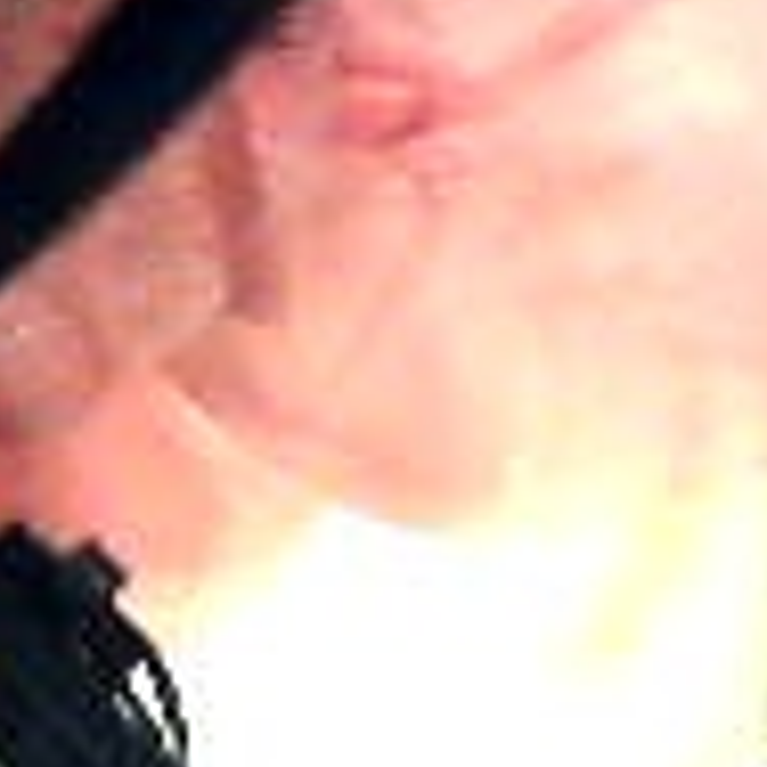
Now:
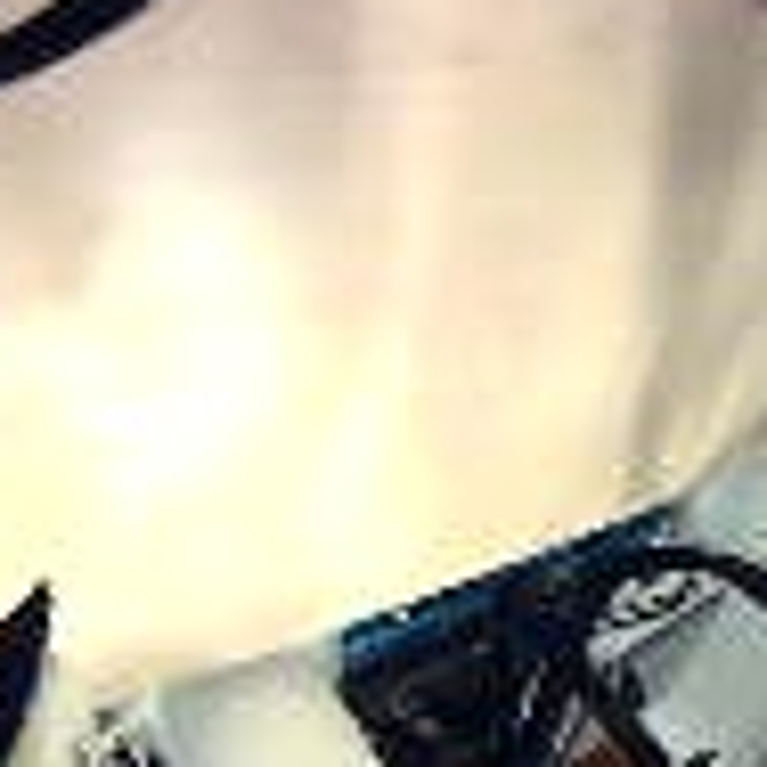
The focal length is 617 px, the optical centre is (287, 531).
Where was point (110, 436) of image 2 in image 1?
out of view
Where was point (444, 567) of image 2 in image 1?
out of view
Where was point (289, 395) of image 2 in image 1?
out of view
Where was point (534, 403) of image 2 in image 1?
out of view
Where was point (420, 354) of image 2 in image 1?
out of view
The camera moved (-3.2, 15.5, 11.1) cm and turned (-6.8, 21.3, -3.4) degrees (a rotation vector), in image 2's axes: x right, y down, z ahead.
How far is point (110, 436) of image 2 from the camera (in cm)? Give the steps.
Match in image 1: out of view, so can't triangulate
Depth ~ 17.6 cm
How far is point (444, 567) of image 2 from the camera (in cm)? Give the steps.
Match in image 1: out of view, so can't triangulate
Depth ~ 29.1 cm
